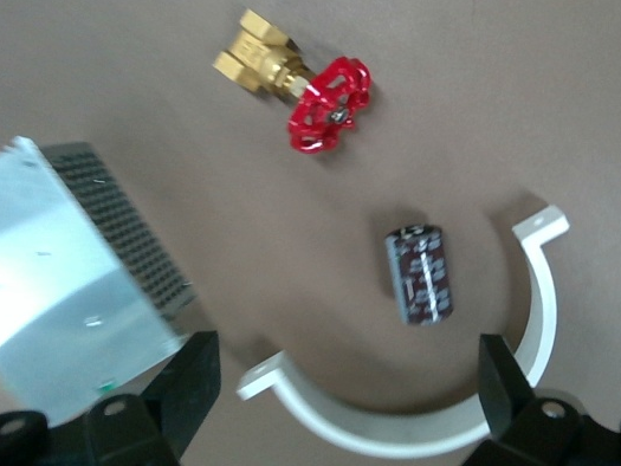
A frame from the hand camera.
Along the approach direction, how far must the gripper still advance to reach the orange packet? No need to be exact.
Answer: I'd need a view that shows the orange packet, and this one doesn't.
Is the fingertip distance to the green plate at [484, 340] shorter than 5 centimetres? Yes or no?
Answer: The camera can't see the green plate from here.
Do we move right or left to line up with the red-handled valve at [315, 98]?
Answer: left
Give a pixel on a small dark electrolytic capacitor, and its distance along the optical axis in centimeters.
Answer: [419, 273], 24 centimetres
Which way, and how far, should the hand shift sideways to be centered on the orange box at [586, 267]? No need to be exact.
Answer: I don't see an orange box.
